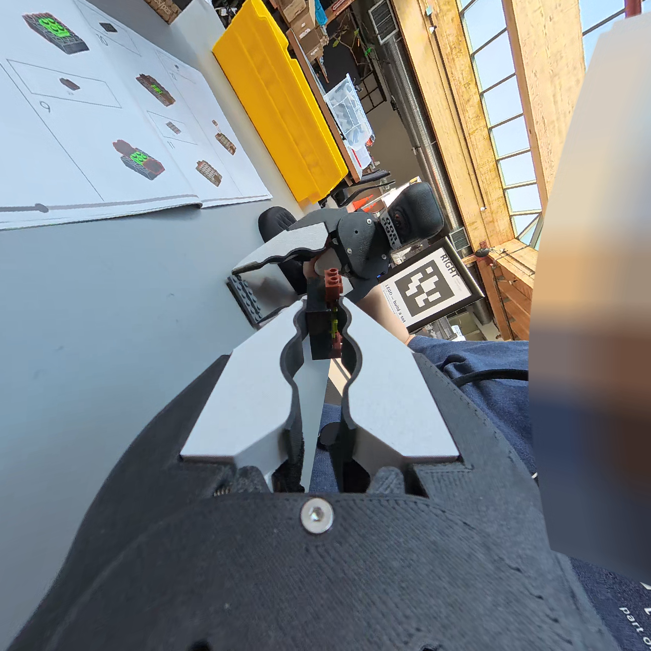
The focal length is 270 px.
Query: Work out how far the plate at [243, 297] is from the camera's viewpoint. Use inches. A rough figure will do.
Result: The depth is 10 in.
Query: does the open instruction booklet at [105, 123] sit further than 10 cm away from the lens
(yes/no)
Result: Yes
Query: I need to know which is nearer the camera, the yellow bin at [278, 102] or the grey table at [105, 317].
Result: The grey table sits closer.
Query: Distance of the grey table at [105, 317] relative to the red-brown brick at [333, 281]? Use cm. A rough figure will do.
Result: It comes to 12 cm.
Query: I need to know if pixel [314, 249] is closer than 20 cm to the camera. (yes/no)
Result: No
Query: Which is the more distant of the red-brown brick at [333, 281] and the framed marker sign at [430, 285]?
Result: Farther: the framed marker sign
